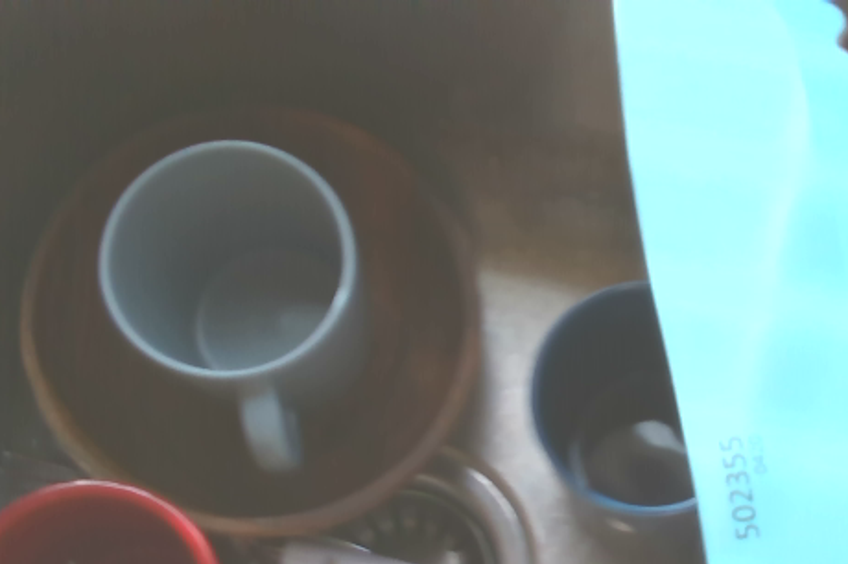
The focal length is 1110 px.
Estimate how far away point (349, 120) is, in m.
0.509
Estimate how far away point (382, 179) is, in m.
0.484
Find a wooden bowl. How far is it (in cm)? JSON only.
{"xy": [141, 428], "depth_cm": 46.5}
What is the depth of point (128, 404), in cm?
46.6
